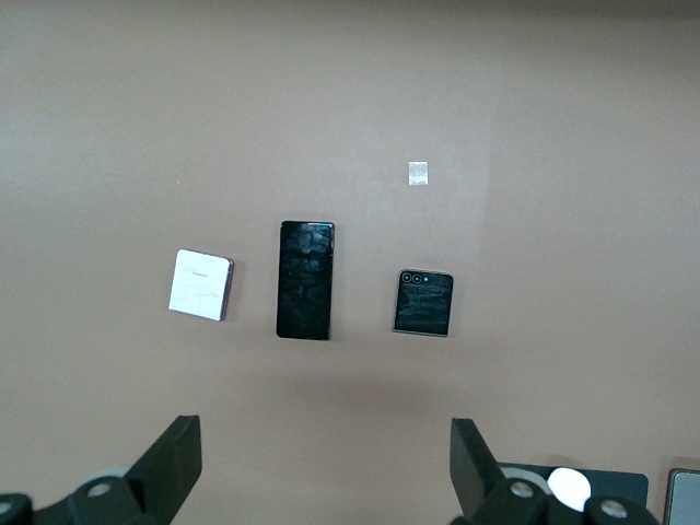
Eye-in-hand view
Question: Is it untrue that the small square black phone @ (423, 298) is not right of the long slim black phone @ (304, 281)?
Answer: yes

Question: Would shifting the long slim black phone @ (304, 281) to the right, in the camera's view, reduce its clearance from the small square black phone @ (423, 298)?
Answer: yes

